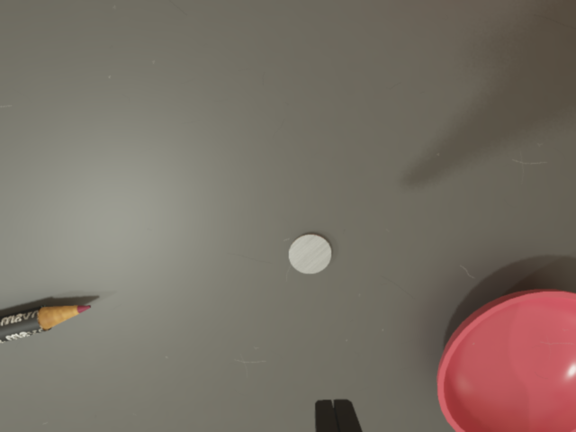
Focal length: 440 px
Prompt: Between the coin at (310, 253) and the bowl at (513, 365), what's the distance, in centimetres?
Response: 13.2

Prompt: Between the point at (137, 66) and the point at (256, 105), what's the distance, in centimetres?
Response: 5.3

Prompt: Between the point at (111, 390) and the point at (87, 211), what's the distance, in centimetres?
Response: 10.3

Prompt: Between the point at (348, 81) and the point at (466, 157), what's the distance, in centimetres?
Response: 6.6

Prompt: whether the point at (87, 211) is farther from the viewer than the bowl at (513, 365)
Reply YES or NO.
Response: NO

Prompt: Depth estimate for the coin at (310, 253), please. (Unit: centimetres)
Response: 21.6

